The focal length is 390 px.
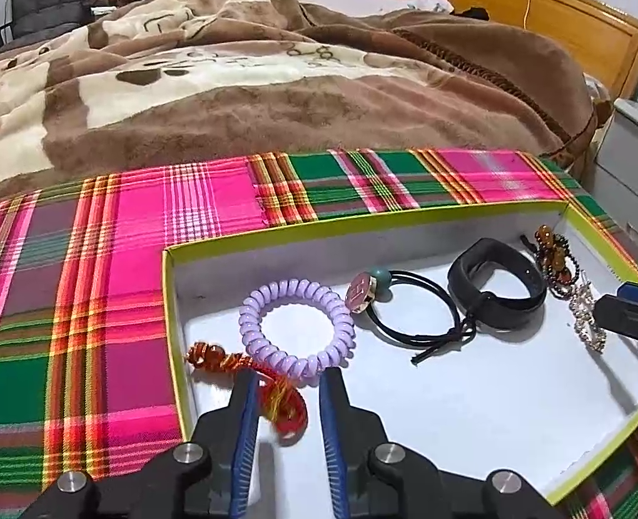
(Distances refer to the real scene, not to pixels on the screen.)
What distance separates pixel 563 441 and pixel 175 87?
2.025 feet

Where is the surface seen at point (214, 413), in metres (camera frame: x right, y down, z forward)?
(-0.027, 0.040, 0.093)

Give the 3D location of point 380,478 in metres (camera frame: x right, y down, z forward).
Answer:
(0.014, 0.047, 0.073)

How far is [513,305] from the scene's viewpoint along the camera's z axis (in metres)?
0.18

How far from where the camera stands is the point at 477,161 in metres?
0.34

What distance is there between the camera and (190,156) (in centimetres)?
40.0

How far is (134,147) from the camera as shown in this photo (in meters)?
0.40

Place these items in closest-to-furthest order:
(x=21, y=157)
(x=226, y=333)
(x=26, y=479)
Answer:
(x=26, y=479)
(x=226, y=333)
(x=21, y=157)

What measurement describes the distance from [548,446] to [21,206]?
0.36 metres

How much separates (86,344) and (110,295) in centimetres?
3.1

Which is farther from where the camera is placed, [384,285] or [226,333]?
[384,285]

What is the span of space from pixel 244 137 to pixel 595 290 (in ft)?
1.31

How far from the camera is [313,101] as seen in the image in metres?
0.54

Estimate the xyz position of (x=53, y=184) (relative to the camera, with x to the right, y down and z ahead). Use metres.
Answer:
(-0.291, -0.088, 0.346)

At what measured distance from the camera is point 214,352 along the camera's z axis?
14.9 cm

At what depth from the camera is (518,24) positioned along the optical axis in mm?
1026

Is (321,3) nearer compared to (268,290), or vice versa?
(268,290)

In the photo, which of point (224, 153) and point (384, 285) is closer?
point (384, 285)

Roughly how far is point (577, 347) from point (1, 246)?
14.32 inches

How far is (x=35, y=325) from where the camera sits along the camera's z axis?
15.3cm

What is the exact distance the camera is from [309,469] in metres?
0.13

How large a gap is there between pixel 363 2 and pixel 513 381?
1.53 m

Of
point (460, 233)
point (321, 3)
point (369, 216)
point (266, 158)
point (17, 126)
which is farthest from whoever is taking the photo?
point (321, 3)
